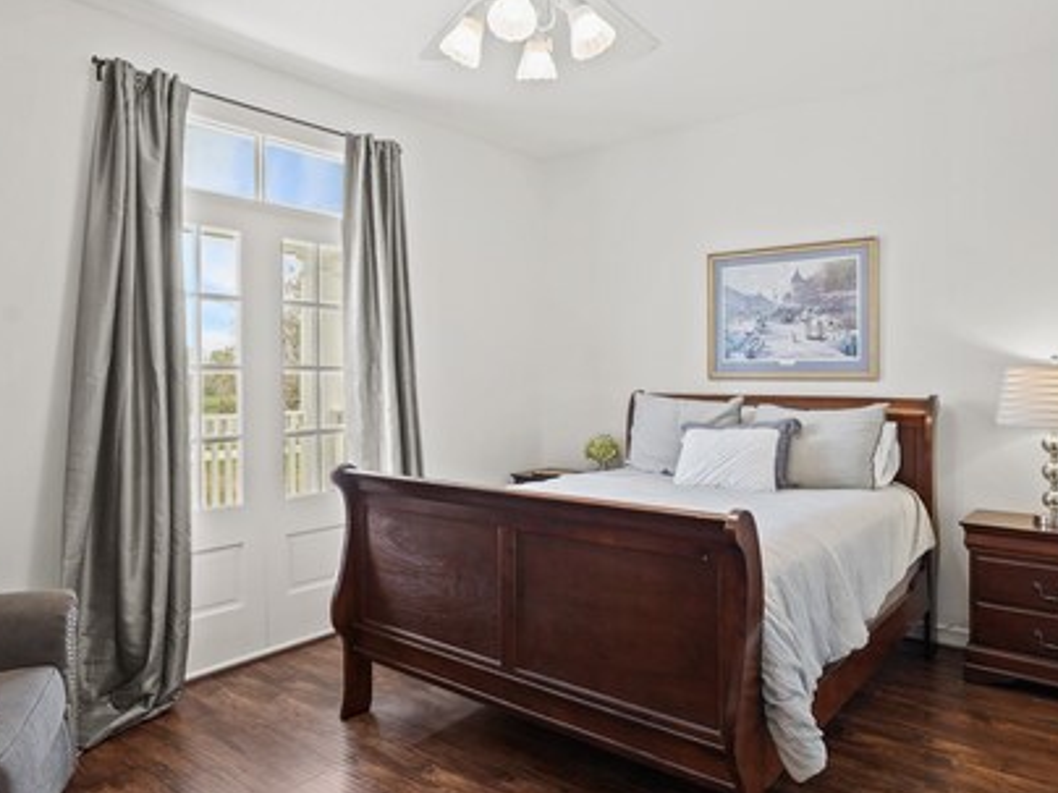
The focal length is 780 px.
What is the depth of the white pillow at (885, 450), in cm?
356.6
